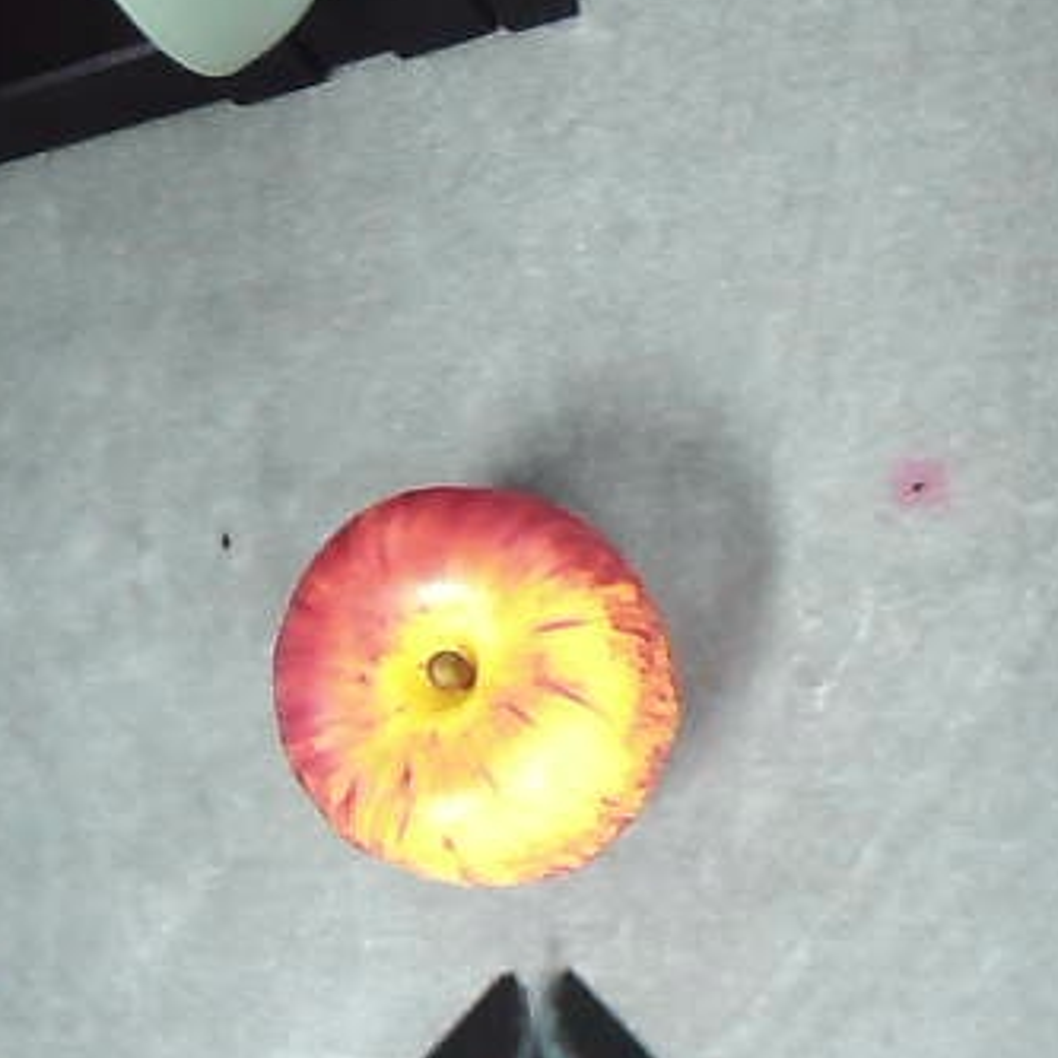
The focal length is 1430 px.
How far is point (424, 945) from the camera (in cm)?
32.2
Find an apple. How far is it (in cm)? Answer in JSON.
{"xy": [478, 697], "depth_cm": 25.0}
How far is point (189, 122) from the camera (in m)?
0.35
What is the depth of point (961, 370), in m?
0.28
